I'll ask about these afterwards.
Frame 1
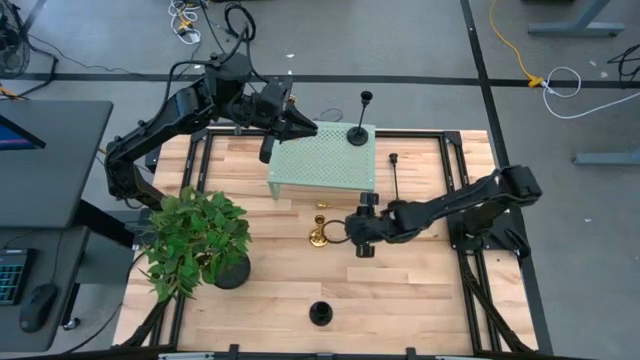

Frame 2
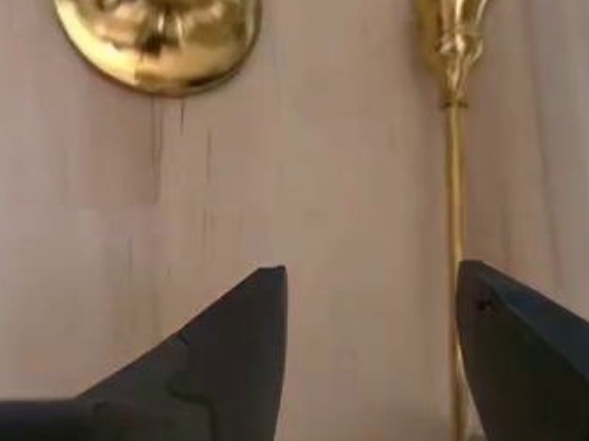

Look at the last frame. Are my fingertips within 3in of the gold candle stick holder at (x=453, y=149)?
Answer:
No
